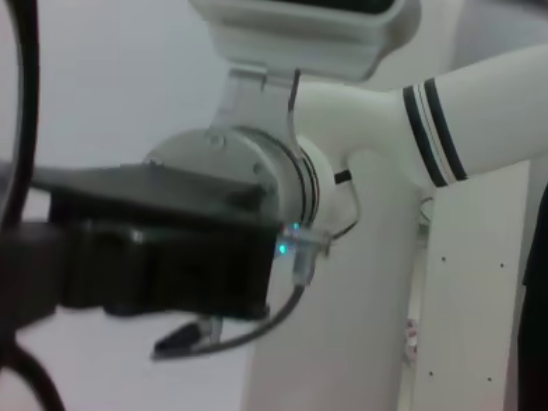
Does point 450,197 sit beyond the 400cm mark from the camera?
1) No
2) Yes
1) No
